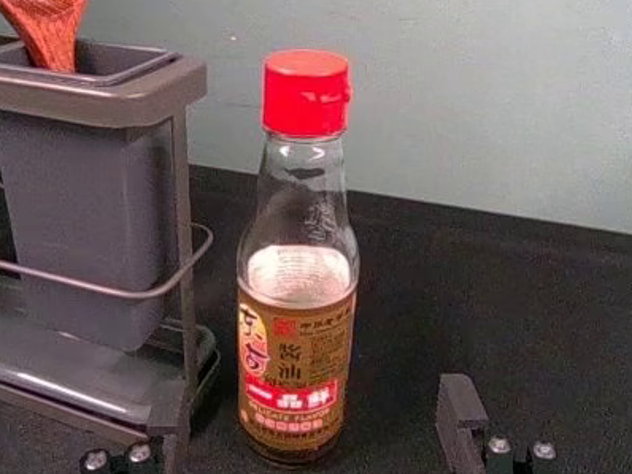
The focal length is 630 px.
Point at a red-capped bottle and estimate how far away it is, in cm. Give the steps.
Pixel: (297, 257)
Endpoints: (238, 256), (358, 256)
Span in pixels = 358 - 238 = 120 px
Real span ≈ 4.5 cm
Distance from the camera = focal length * real span / span in pixels = 630 * 4.5 / 120 = 23.6 cm
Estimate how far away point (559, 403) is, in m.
0.31
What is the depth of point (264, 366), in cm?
24.7
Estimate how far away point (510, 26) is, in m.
0.71
